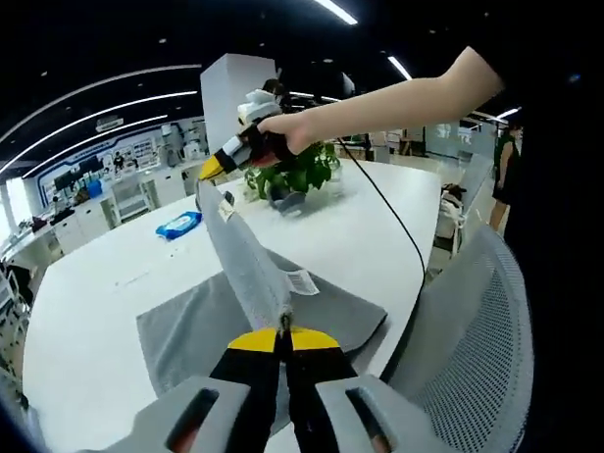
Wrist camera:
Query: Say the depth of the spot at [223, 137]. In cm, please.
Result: 326.3 cm.
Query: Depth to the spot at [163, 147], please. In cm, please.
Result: I'd say 269.8 cm.
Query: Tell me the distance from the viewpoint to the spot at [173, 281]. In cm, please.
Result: Approximately 41.9 cm.
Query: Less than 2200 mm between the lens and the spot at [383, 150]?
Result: no
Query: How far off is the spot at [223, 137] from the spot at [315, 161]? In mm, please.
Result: Looks like 3174 mm.
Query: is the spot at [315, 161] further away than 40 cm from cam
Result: yes
